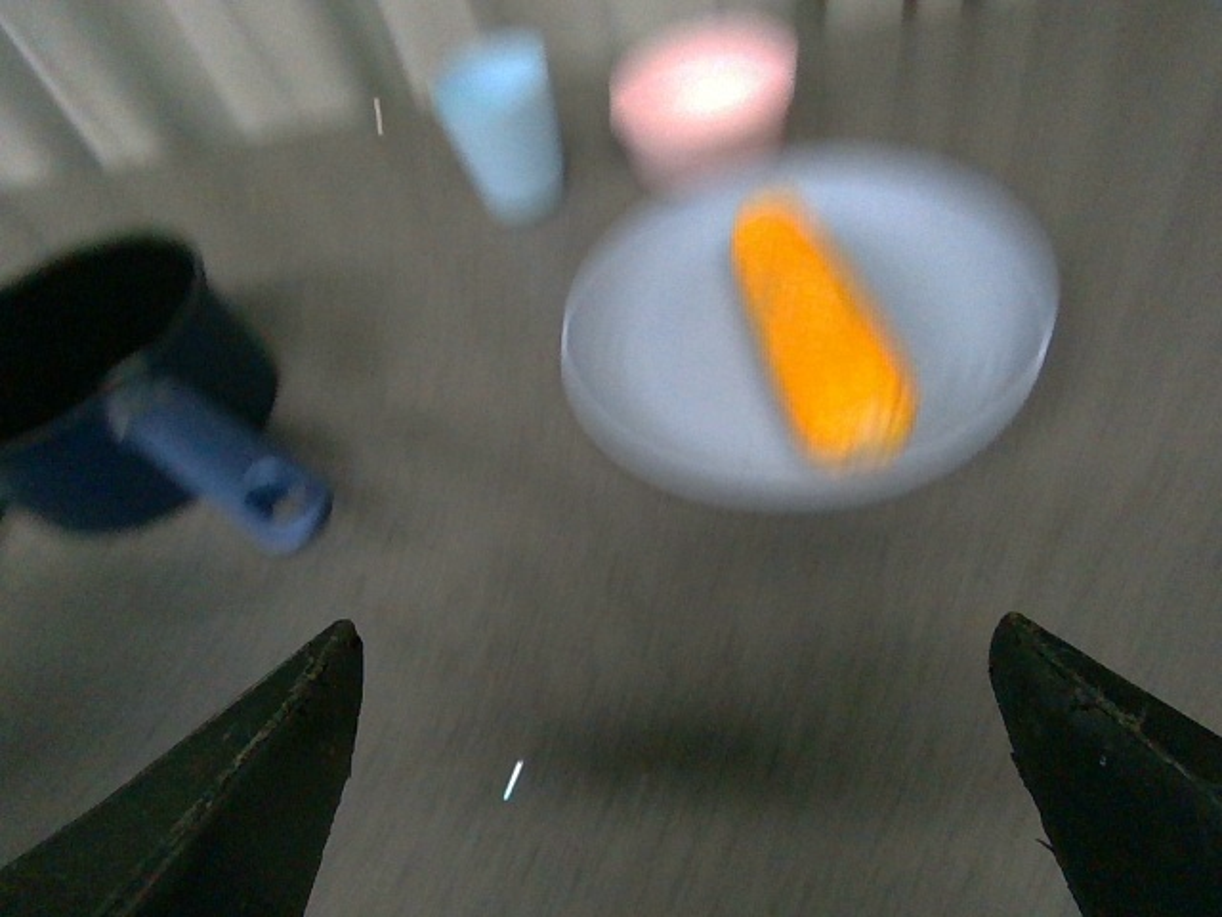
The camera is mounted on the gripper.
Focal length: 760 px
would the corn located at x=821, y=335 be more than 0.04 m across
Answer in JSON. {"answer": true}
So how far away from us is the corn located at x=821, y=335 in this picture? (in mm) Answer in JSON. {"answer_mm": 314}
